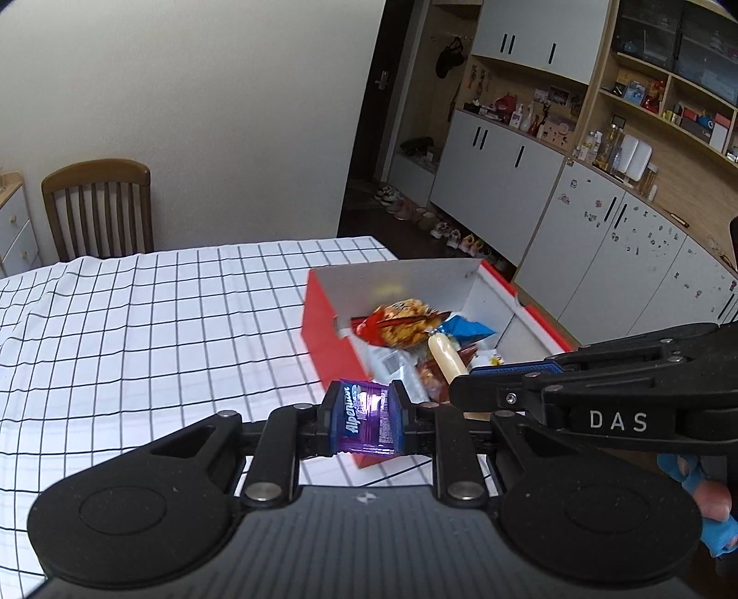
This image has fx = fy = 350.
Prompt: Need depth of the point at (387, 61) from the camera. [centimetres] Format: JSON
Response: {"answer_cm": 245}

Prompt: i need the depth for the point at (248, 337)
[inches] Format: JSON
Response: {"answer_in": 17}

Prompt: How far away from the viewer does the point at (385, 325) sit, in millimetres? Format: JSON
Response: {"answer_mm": 408}

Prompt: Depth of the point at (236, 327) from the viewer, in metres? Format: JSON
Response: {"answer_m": 0.45}

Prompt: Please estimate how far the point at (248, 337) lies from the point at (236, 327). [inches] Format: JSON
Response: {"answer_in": 1}

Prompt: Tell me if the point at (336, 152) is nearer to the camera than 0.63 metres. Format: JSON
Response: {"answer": false}

